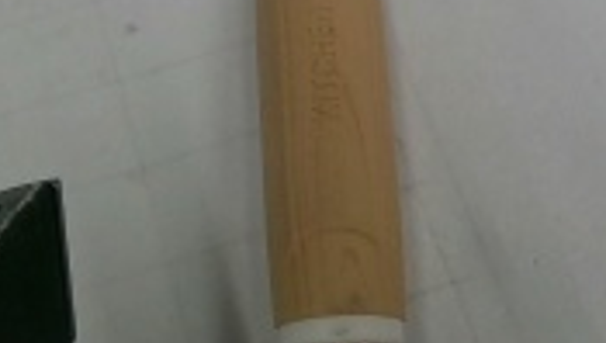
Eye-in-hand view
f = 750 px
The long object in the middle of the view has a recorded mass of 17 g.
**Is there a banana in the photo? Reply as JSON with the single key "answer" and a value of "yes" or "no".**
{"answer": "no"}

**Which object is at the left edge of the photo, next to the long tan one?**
A dark, angular object

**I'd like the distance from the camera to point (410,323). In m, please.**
0.134

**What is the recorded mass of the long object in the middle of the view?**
17 g

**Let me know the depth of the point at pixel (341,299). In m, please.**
0.115

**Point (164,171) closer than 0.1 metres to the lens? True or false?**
False.

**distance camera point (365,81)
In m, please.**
0.130

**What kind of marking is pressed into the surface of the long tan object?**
Faint embossed lettering

